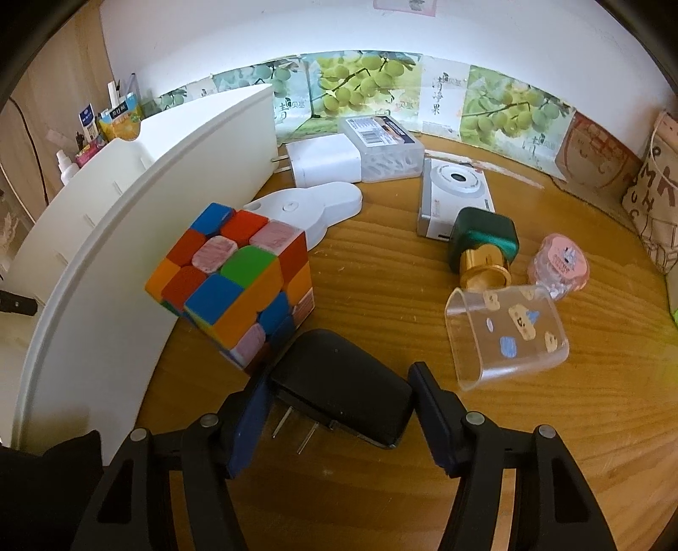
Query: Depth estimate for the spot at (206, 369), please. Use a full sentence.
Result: From where the picture was taken, the spot at (206, 369) is about 128 mm away.
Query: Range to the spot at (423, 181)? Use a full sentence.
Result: The range from the camera to the spot at (423, 181) is 175 mm.
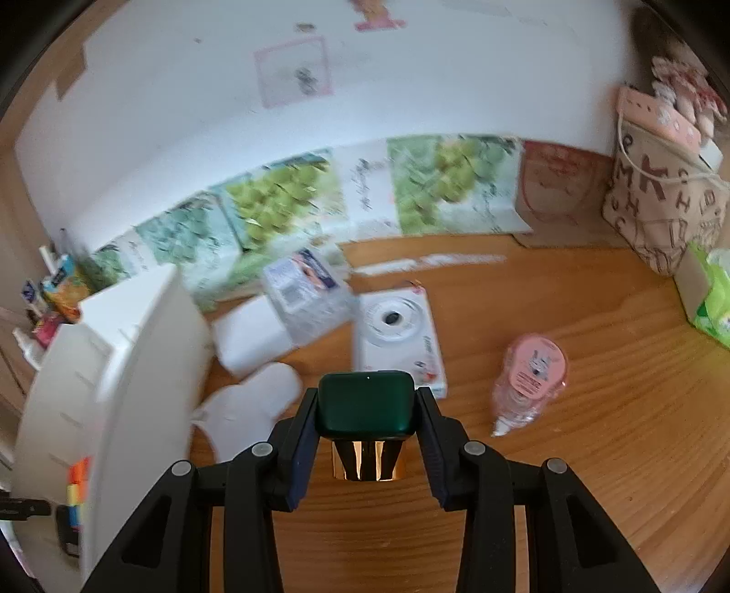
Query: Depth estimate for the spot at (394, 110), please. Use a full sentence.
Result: From where the picture was taken, the spot at (394, 110) is about 225 mm away.
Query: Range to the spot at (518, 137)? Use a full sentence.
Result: The range from the camera to the spot at (518, 137) is 235 mm.
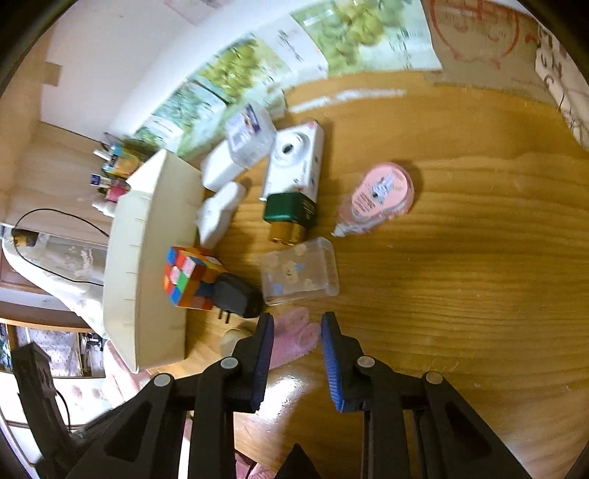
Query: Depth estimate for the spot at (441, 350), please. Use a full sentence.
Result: From where the picture was taken, the spot at (441, 350) is about 136 mm away.
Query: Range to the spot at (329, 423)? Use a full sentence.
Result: The range from the camera to the spot at (329, 423) is 169 mm.
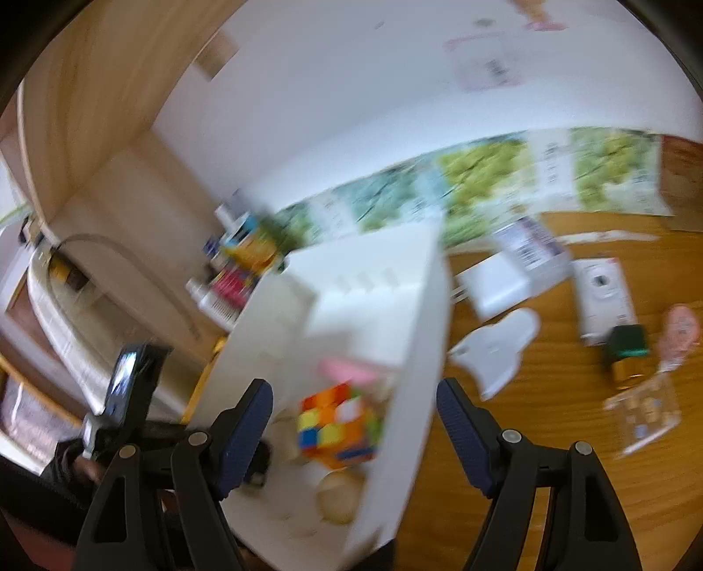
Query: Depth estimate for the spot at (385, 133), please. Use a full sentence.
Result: From where the picture was taken, the spot at (385, 133) is about 302 mm away.
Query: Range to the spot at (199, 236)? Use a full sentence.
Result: The range from the camera to the spot at (199, 236) is 467 mm.
